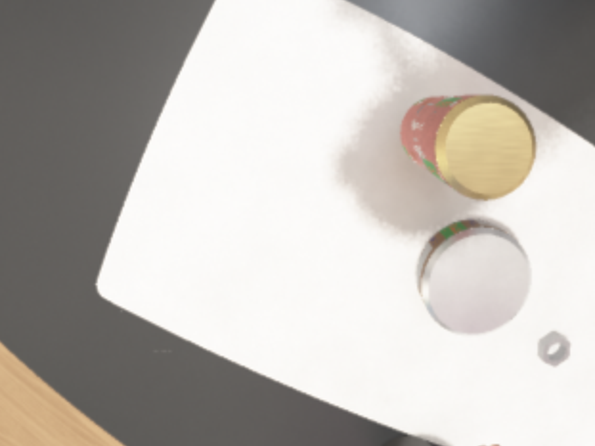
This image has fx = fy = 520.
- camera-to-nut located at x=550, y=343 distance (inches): 15
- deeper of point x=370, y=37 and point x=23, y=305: point x=23, y=305
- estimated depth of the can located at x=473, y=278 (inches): 14
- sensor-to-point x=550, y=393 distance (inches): 16
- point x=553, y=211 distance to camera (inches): 15
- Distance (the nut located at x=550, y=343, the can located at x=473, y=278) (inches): 4
